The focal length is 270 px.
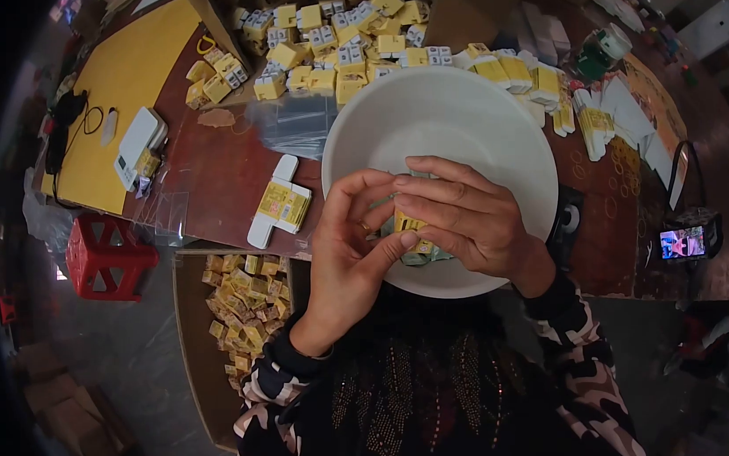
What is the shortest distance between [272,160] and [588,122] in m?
0.62

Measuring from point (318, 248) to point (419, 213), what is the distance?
0.08 meters

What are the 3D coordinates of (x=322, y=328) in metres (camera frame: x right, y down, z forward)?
(-0.038, 0.086, 0.222)

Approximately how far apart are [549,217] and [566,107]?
10.65 inches

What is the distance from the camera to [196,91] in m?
0.43

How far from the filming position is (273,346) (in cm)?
27.0

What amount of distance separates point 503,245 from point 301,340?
0.20 m

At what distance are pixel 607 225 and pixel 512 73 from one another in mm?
373

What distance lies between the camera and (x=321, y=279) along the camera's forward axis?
0.21 metres

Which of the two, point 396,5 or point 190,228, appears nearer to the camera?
point 396,5

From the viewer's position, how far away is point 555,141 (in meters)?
0.42

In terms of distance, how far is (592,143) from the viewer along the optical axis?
387 mm

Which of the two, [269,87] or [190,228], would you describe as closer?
[269,87]

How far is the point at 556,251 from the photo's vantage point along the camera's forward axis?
360 mm

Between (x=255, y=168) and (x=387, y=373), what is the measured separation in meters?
0.39

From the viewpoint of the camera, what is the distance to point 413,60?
13.94 inches

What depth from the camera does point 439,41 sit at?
362 mm

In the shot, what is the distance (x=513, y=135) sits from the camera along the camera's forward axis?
13.88 inches

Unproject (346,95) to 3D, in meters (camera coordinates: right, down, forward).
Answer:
(-0.032, -0.200, 0.376)

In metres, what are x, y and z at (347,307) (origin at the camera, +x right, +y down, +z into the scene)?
(-0.015, 0.063, 0.212)

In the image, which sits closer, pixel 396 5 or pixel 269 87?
pixel 396 5
